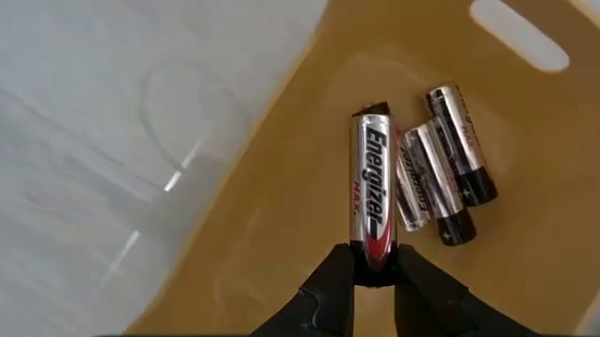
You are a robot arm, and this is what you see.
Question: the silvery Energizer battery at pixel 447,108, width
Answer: 1.3cm.

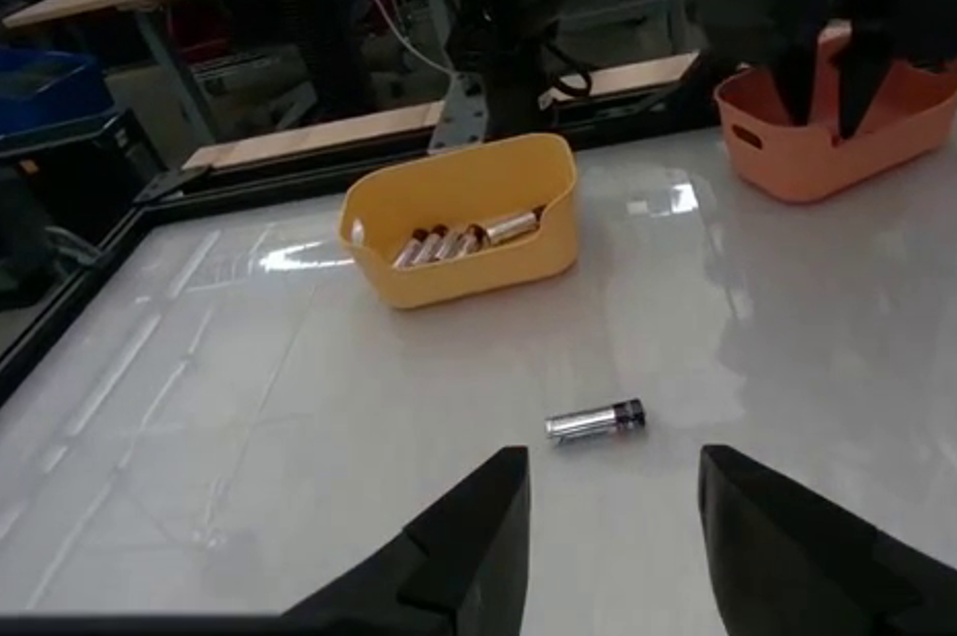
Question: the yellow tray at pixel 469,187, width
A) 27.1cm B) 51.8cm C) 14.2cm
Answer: C) 14.2cm

